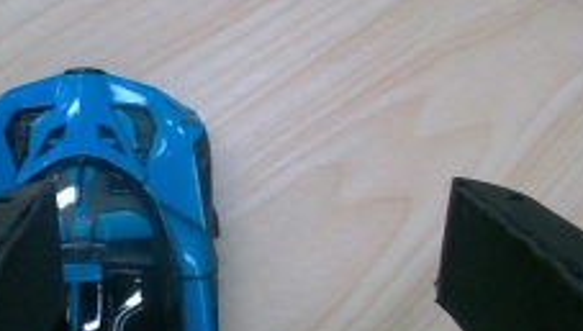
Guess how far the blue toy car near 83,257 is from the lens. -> Maybe 0.121 metres.
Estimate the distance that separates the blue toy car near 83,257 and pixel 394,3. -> Approximately 0.145 metres.
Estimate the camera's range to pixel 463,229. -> 0.088 metres or so.
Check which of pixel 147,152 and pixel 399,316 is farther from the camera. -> Probably pixel 399,316.
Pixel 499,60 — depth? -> Approximately 0.211 metres.
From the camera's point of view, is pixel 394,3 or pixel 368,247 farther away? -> pixel 394,3
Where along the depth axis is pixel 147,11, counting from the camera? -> 0.182 metres.
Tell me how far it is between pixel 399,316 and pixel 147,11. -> approx 0.124 metres
